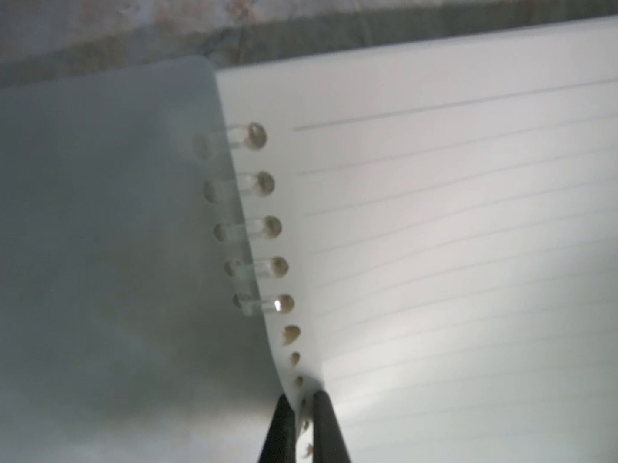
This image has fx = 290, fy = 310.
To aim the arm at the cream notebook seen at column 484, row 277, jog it 0.05 m right and 0.04 m up.
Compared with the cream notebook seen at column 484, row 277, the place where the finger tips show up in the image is lower.
